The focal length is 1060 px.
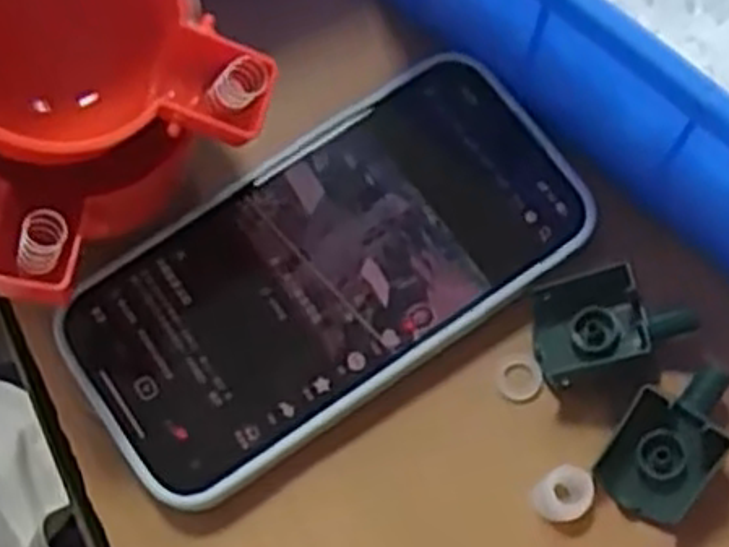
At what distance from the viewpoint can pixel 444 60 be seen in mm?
322

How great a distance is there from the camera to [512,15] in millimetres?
291

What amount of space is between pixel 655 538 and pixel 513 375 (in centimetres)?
5.9

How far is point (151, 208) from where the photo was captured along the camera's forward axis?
0.942ft

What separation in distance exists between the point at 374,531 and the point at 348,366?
4.6cm

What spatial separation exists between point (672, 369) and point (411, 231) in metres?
0.085

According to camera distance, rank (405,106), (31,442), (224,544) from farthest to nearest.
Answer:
(31,442), (405,106), (224,544)

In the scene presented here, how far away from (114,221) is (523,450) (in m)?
0.129

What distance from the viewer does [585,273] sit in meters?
0.298

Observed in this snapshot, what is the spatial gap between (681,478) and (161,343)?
0.148 m

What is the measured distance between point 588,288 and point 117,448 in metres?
0.140

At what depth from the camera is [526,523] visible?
0.293 metres

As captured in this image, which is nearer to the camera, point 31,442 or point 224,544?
point 224,544

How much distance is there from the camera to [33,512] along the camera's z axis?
0.468m

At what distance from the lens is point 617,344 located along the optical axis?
29.7cm

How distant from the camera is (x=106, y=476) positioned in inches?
11.78

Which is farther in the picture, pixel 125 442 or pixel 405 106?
pixel 405 106

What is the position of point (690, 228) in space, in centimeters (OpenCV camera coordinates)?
(9.1, -1.3, 30.0)

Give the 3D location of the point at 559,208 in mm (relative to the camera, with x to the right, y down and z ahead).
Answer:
(56, -19, 310)

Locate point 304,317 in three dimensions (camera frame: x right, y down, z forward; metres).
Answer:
(-0.017, 0.013, 0.302)

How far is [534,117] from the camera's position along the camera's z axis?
32.2 centimetres

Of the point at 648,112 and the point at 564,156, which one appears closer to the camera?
the point at 648,112

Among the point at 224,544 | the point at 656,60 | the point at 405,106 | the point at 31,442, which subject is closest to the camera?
the point at 656,60
